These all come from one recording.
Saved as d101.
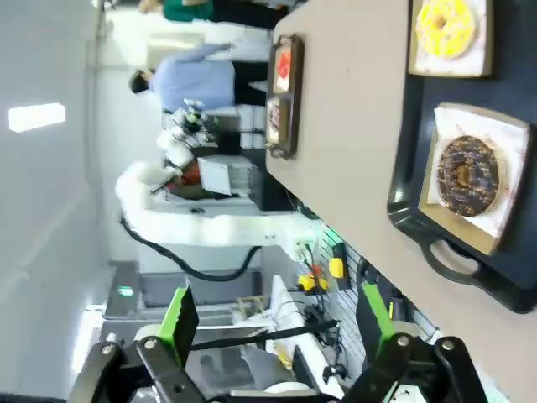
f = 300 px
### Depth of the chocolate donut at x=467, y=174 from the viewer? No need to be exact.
Around 0.29 metres.

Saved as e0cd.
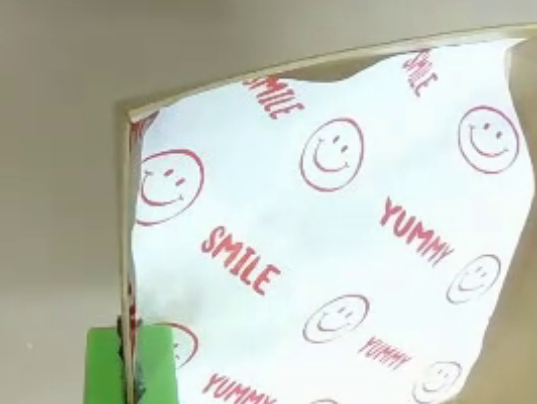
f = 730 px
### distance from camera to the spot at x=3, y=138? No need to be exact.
Around 0.28 metres.

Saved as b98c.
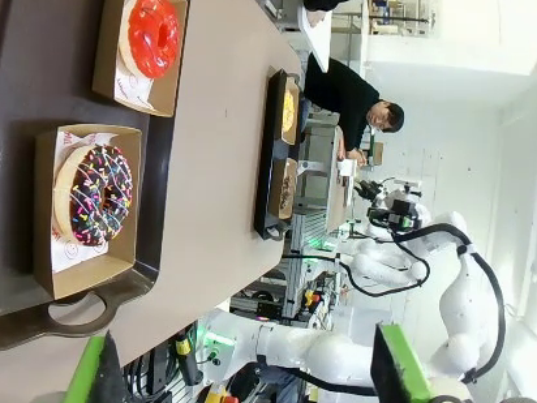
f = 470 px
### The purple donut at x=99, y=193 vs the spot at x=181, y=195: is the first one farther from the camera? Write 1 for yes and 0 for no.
0

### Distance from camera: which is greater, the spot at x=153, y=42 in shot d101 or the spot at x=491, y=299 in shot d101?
The spot at x=153, y=42 in shot d101.

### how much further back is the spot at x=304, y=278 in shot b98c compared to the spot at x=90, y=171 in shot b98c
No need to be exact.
Around 2.47 metres.

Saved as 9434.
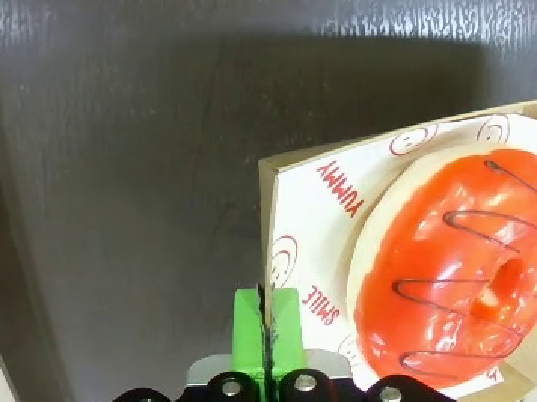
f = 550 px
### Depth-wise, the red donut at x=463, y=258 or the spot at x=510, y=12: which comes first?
The red donut at x=463, y=258.

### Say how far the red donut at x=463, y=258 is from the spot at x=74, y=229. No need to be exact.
Around 0.17 metres.

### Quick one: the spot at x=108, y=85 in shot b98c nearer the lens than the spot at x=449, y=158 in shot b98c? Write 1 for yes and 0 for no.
1

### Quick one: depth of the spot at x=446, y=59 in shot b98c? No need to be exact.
Around 4.52 metres.

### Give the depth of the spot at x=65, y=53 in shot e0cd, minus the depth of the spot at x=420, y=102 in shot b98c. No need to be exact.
-4.44 metres.

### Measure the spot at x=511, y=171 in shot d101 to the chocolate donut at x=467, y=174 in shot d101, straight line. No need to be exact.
Around 0.05 metres.

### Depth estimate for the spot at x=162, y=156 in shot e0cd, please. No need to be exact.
Around 0.14 metres.

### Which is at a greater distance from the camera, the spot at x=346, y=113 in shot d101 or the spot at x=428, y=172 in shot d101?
The spot at x=346, y=113 in shot d101.

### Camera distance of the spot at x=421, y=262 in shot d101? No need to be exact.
Around 0.42 metres.

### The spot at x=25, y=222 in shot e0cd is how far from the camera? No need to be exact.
Around 0.29 metres.

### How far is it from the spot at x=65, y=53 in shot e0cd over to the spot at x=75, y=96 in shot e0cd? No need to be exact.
Around 0.02 metres.

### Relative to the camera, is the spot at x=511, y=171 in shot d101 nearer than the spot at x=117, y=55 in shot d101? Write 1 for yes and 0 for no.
1

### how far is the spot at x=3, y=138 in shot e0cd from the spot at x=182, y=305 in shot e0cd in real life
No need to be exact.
Around 0.16 metres.

